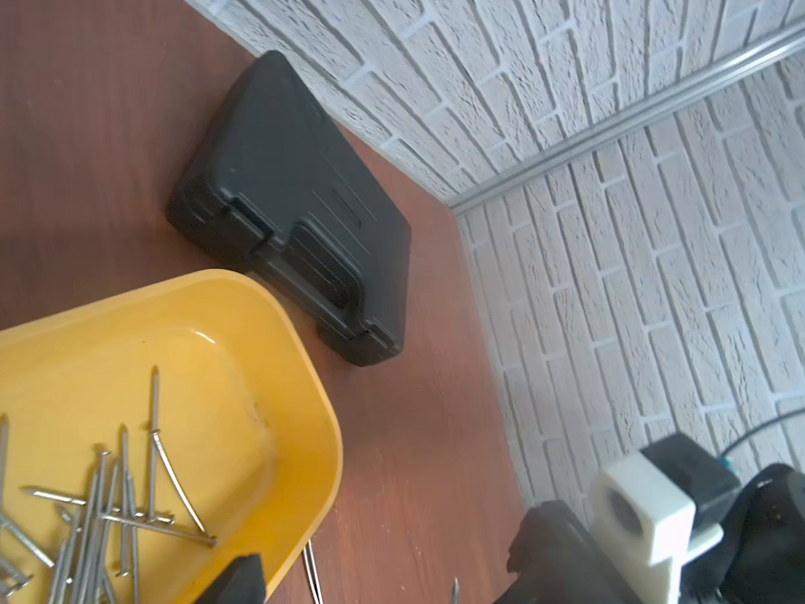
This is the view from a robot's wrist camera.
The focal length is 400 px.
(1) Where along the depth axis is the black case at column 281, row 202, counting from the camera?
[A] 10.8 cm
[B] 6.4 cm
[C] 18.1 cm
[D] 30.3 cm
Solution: [D]
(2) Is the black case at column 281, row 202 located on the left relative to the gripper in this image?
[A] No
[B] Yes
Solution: [B]
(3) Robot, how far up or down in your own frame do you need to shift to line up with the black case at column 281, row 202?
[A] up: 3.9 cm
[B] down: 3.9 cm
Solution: [A]
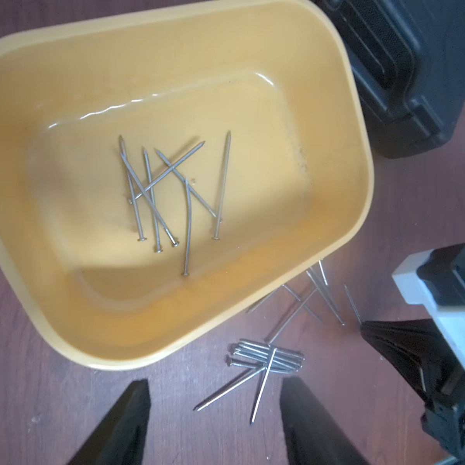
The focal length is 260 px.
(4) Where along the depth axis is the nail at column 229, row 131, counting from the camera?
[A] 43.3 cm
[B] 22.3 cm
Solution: [B]
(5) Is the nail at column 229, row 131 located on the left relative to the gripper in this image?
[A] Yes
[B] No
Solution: [B]
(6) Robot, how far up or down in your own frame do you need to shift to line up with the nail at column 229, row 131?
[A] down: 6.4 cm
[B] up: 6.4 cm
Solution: [B]
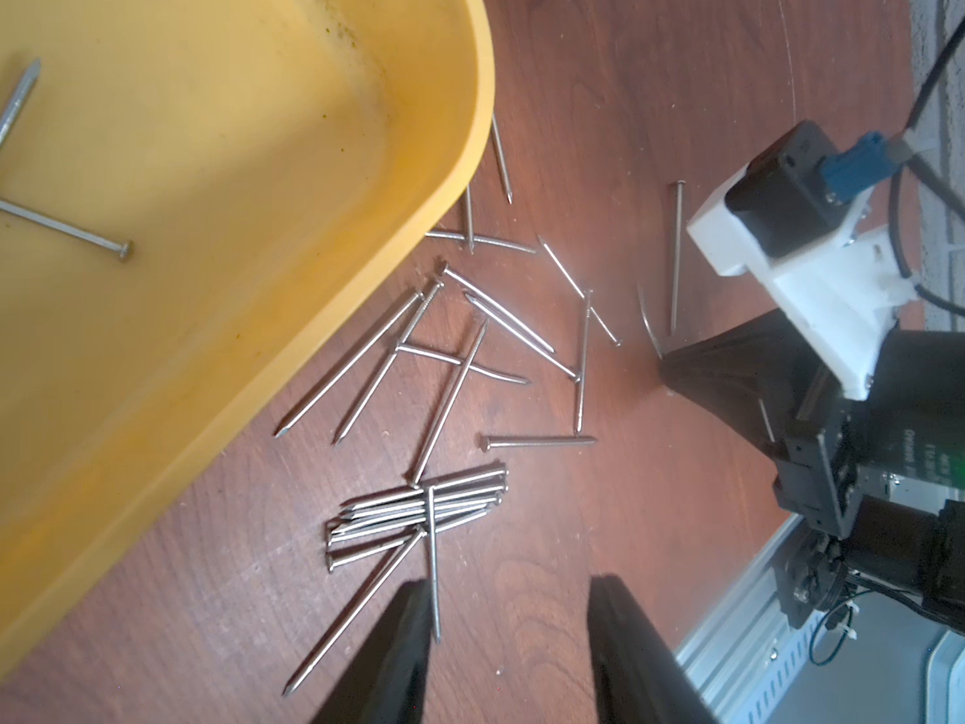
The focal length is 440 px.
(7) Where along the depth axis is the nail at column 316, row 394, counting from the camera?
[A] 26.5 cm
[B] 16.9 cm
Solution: [B]
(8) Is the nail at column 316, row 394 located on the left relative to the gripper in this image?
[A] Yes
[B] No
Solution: [A]
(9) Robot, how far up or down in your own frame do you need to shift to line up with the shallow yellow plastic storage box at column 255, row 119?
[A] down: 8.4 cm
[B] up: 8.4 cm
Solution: [B]
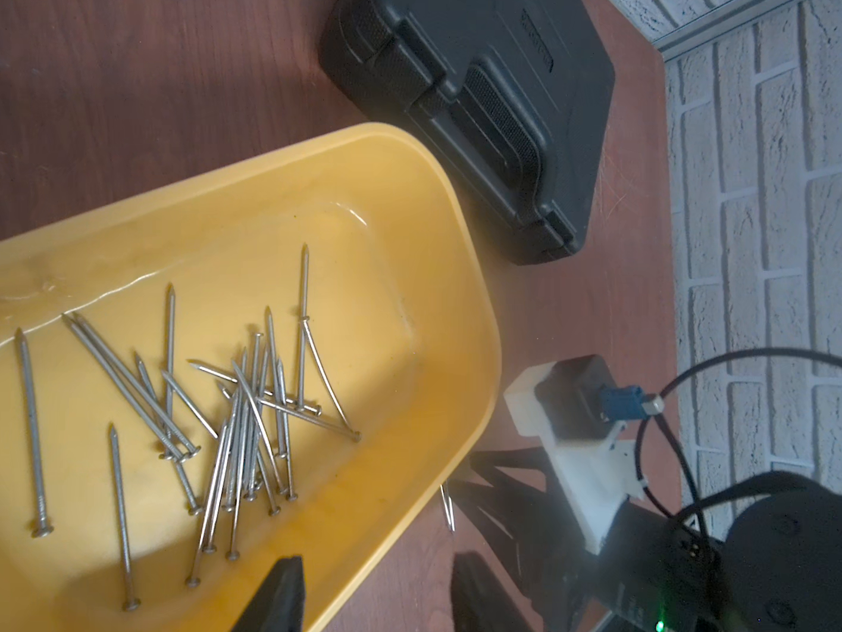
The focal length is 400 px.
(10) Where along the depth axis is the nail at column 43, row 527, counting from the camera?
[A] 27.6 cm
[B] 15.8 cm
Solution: [B]
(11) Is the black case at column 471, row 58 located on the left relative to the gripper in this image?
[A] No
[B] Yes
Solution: [A]
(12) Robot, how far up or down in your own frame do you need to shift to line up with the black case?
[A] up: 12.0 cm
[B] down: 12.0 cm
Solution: [A]
